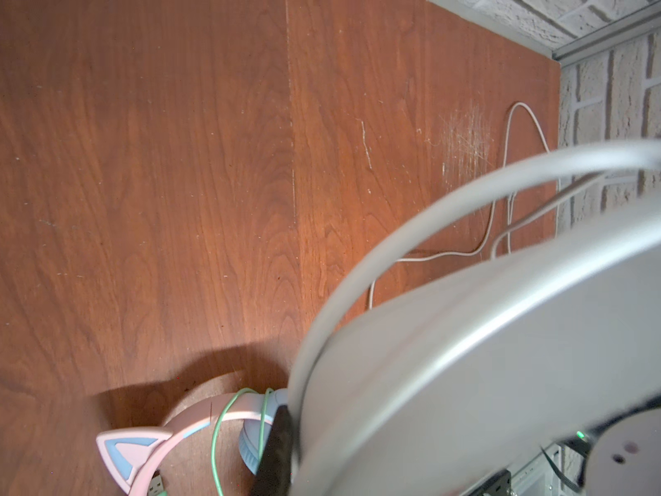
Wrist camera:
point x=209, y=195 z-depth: 247 mm.
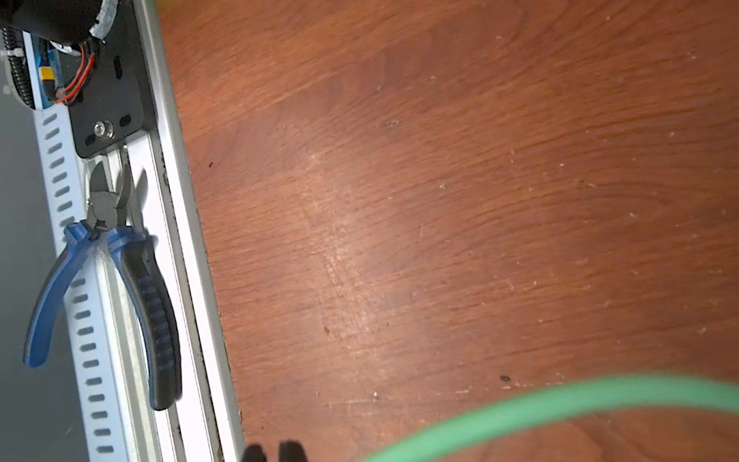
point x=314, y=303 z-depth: 254 mm.
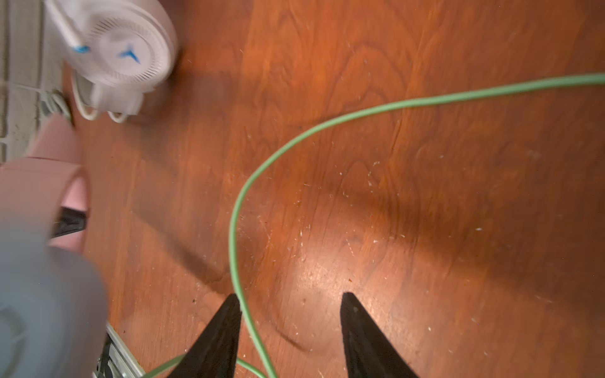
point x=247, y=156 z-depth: 199 mm.
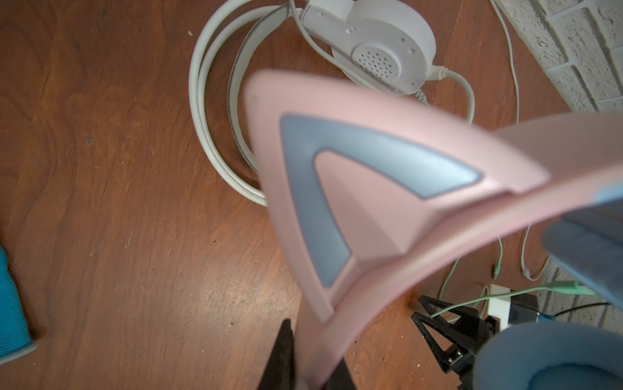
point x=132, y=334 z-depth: 208 mm.
